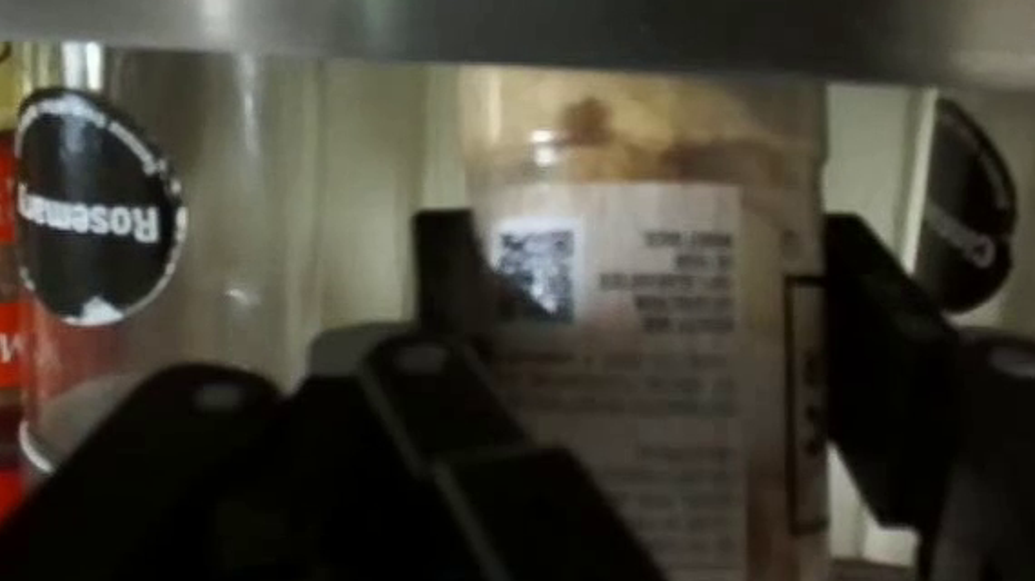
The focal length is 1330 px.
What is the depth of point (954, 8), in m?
0.14
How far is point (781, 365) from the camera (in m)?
0.15
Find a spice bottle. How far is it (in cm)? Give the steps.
Location: (640, 173)
Opposite edges: (496, 332), (819, 329)
Size in the image = √((819 - 496)² + (332 - 329)²) = 323 px
Real size ≈ 3.6 cm
Depth = focal length × real size / size in the image = 1330 × 3.6 / 323 = 14.8 cm
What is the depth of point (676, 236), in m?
0.14
